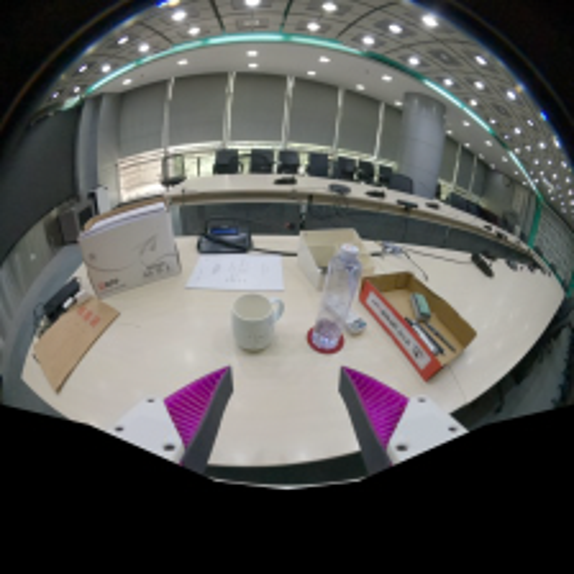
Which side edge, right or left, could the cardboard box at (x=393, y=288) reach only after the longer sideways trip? Left
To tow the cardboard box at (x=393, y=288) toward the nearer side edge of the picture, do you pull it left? No
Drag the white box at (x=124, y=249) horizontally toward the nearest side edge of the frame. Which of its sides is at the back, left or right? Right
